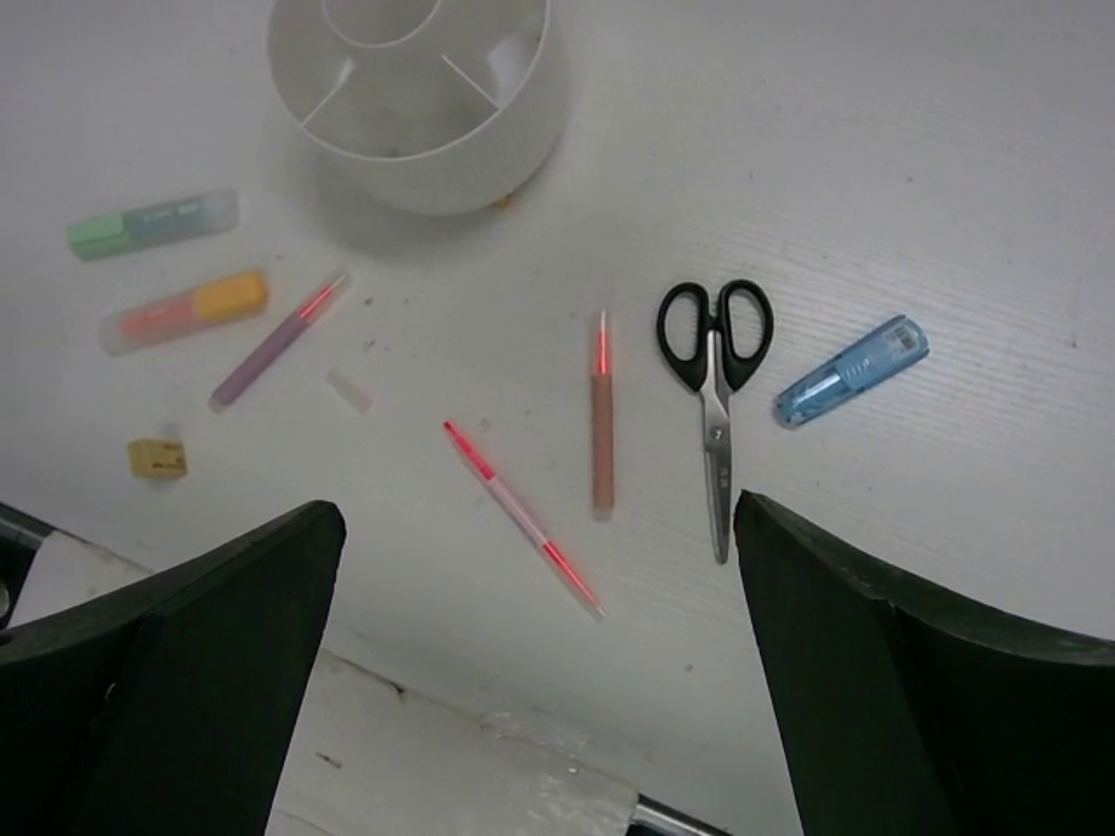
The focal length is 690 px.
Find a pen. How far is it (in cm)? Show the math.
Position in the image: (478, 465)
Endpoints: (445, 424), (604, 616)
Size in the image = √((604 - 445)² + (616 - 424)²) = 249 px
Physical size ≈ 14.3 cm
Depth = focal length × physical size / size in the image = 690 × 14.3 / 249 = 39.6 cm
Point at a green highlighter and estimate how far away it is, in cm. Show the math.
Position in the image: (98, 235)
Endpoints: (68, 243), (237, 208)
Size in the image = √((237 - 68)² + (243 - 208)²) = 173 px
Physical size ≈ 11.4 cm
Depth = focal length × physical size / size in the image = 690 × 11.4 / 173 = 45.5 cm
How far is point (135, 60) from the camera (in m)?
0.47
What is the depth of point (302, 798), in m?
0.40
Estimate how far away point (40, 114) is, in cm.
47.7
